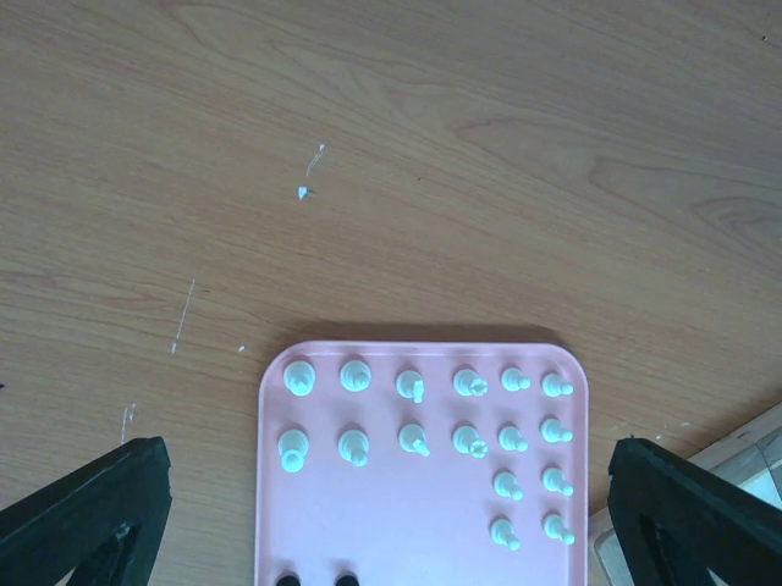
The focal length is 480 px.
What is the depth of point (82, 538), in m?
0.070
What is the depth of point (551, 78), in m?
0.349
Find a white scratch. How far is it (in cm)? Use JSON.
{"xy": [193, 280], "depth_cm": 29.6}
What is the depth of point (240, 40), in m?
0.308
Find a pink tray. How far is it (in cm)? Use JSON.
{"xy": [403, 519], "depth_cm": 31.2}
